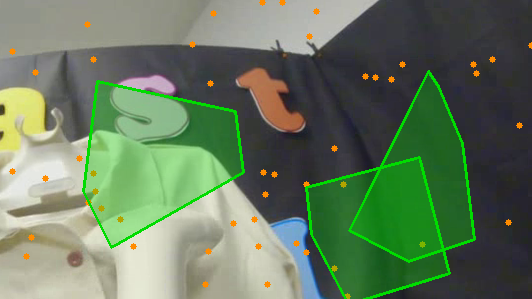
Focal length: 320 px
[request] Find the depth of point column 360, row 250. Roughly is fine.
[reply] Roughly 81 centimetres.
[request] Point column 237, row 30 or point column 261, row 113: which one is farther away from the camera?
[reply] point column 237, row 30
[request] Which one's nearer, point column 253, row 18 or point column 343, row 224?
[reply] Point column 343, row 224 is closer.
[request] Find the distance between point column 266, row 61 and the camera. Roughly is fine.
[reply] The camera is 120 centimetres from point column 266, row 61.
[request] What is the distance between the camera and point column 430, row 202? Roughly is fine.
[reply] Close to 88 centimetres.
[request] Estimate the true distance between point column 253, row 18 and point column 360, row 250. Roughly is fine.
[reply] About 165 centimetres, straight-line.
